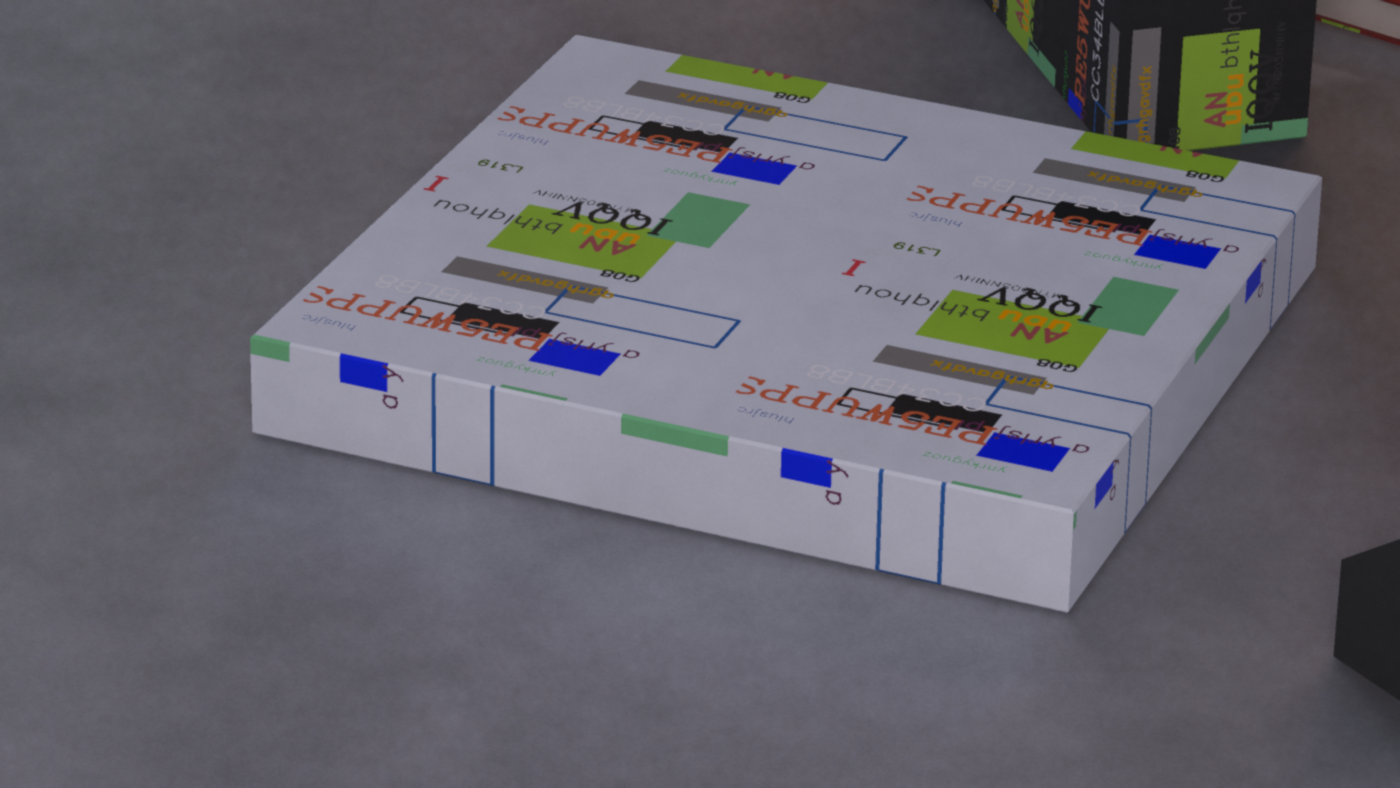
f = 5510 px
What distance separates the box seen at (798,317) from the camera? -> 4.6 feet
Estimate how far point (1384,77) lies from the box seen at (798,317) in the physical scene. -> 0.9 feet
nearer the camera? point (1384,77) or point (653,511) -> point (653,511)
